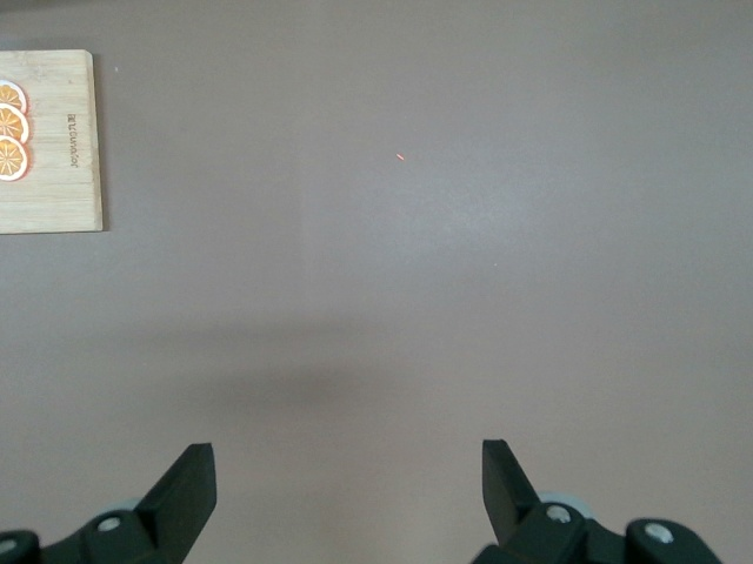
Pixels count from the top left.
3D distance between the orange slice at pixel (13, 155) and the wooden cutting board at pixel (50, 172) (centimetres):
5.0
